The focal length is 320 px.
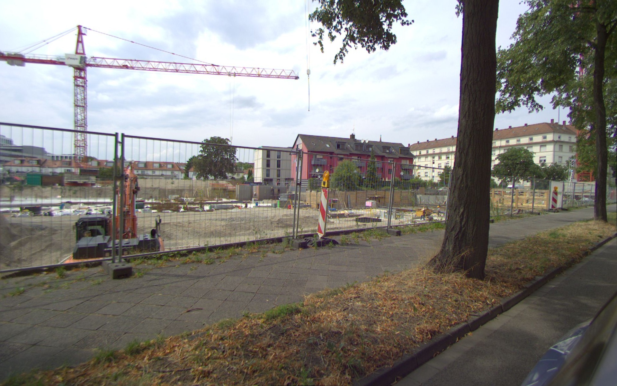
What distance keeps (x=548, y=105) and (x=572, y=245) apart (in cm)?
1000

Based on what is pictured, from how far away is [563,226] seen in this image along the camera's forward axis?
11.8 meters

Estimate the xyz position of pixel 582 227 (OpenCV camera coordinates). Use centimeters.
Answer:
(1017, 133, 1168)

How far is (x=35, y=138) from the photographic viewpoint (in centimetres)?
403

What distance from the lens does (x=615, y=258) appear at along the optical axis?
716 cm

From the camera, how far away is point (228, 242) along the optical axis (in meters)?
23.9

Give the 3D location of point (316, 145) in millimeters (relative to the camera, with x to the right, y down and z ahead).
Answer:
(3015, -10199, 77896)

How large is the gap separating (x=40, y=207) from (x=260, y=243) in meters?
39.8

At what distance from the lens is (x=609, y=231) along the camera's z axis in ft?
35.1

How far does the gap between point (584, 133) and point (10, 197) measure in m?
78.6

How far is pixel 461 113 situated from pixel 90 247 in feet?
35.6

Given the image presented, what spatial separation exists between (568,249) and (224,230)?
23853 millimetres

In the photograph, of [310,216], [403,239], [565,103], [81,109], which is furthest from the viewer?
[81,109]

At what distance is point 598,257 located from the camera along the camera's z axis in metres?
7.26

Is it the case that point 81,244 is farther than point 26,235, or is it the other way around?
point 26,235

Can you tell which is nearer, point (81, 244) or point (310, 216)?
point (81, 244)

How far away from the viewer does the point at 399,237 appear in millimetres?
8296

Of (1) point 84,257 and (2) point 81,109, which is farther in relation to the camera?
(2) point 81,109

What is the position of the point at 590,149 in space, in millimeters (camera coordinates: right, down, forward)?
(19237, -2581, 21448)

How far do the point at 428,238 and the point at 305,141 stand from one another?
71.0 metres

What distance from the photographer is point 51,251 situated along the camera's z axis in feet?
62.6

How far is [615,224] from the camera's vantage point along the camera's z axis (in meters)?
12.6

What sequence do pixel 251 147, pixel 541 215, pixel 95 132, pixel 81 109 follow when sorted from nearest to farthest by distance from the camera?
pixel 95 132 < pixel 251 147 < pixel 541 215 < pixel 81 109
